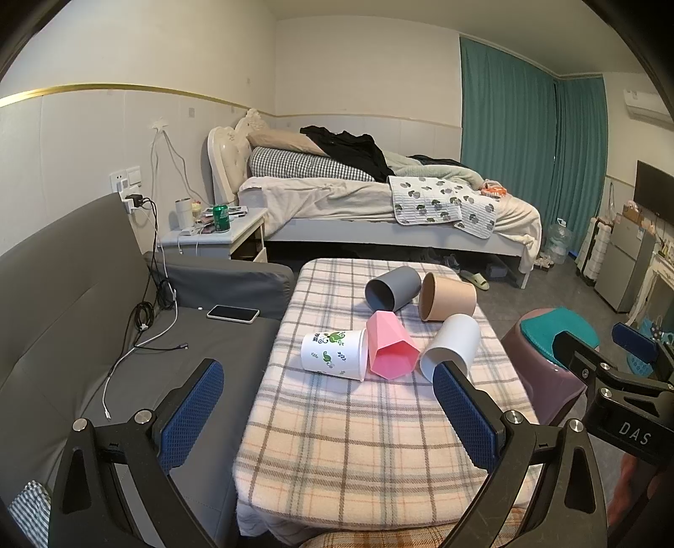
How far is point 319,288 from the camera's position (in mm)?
554

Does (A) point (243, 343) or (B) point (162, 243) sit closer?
(A) point (243, 343)

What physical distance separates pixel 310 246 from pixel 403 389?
1.582 m

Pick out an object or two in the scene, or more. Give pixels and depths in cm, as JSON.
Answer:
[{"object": "plaid worktop", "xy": [370, 442], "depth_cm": 25.8}, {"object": "printed cup", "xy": [332, 352], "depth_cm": 31.9}]

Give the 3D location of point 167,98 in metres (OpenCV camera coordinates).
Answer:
(-0.751, -0.888, 0.794)

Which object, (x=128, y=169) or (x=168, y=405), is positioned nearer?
(x=168, y=405)

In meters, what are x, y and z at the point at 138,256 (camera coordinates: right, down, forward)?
(-0.635, -0.105, 0.701)

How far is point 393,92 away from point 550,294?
246.2 cm

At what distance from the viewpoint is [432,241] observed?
4.651 feet

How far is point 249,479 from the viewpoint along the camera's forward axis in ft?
0.696

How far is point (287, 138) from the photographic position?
1518mm

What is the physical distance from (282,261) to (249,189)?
0.591 meters

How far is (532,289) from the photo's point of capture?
1.518 m

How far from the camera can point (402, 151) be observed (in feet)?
8.052

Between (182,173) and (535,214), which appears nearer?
(182,173)

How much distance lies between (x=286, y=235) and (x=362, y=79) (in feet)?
6.900

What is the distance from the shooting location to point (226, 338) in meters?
0.695

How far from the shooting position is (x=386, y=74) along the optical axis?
6.647 ft
